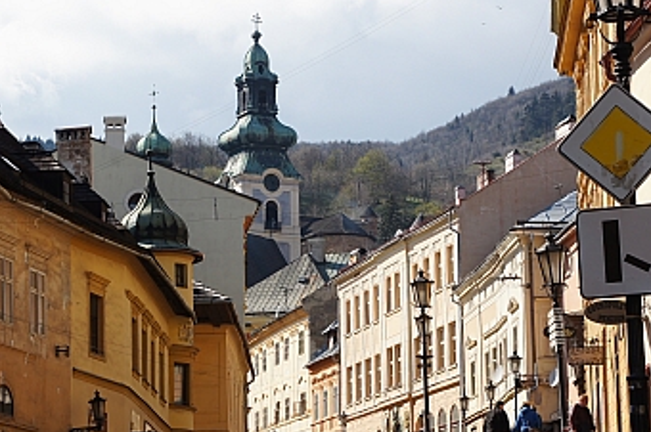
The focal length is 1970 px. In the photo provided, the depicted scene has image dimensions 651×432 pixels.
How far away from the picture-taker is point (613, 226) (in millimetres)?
12292

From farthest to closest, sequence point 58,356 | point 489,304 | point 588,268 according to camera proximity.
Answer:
point 489,304, point 58,356, point 588,268

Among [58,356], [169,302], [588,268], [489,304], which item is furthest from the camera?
[489,304]

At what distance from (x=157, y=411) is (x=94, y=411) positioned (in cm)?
1384

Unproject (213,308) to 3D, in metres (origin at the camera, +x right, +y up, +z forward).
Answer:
(-3.91, -3.24, 68.56)

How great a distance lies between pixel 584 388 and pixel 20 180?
17745 millimetres

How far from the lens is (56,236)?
44.2 m

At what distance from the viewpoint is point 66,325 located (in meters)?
44.6

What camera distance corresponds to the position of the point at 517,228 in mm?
66951

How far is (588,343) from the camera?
162 ft

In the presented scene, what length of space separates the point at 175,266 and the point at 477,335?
18680 millimetres

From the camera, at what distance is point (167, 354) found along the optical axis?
206ft

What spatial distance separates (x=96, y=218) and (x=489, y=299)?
102 feet

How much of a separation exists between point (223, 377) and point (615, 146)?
5760cm

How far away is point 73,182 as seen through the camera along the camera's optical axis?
5161 centimetres

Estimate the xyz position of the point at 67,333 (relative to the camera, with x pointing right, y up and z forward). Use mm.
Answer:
(-5876, -2683, 44626)

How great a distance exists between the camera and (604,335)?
46521 mm

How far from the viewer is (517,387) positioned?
212 feet

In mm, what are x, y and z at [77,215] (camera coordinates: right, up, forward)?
(-5594, 26, 44228)

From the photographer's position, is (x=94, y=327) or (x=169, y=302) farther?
(x=169, y=302)

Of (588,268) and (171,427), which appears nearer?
(588,268)

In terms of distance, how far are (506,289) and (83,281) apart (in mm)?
28665
